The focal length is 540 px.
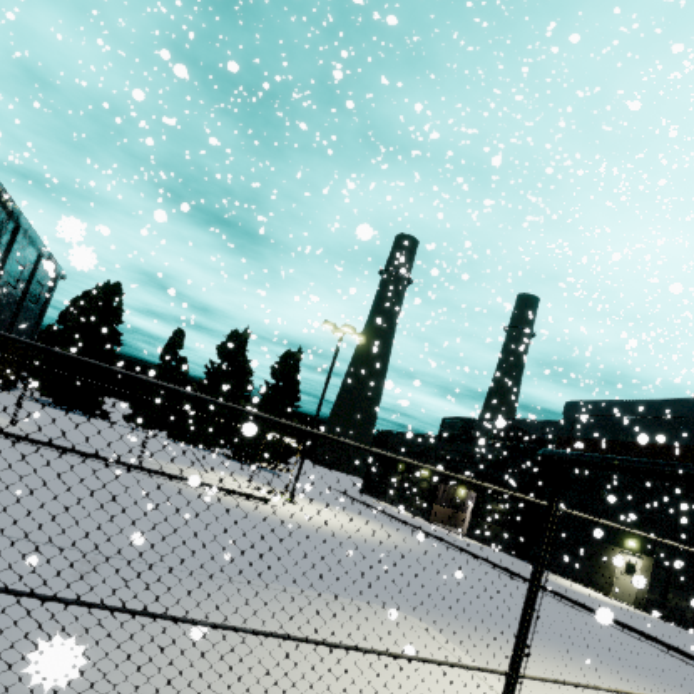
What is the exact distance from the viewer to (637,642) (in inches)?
656

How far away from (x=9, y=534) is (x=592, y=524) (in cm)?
2968

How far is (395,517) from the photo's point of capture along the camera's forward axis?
38.1 metres

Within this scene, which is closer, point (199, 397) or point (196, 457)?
point (199, 397)

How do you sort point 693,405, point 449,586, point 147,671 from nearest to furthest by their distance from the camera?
point 147,671 < point 449,586 < point 693,405

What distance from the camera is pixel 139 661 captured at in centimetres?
574

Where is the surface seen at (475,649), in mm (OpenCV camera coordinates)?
(2742, 6433, 10667)

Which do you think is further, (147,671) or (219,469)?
(219,469)

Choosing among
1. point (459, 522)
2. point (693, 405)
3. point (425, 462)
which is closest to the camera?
point (693, 405)

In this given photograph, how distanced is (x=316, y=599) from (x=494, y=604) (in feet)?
28.8

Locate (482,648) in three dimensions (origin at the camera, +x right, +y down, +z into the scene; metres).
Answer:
(2.96, 6.56, 10.93)

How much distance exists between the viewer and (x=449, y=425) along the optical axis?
5495 centimetres

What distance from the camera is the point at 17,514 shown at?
11.4 m

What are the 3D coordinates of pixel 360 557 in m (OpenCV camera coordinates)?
(0.51, 7.38, 18.01)

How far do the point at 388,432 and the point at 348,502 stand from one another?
19.3 m

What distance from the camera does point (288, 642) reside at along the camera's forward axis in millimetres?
7450

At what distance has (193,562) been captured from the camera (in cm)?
1142

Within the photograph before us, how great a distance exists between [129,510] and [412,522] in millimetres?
25815

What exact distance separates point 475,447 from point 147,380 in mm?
42153

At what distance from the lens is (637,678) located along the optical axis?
39.5 ft

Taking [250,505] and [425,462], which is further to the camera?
[425,462]

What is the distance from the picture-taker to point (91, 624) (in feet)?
20.9

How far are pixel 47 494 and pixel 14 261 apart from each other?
50.5 meters
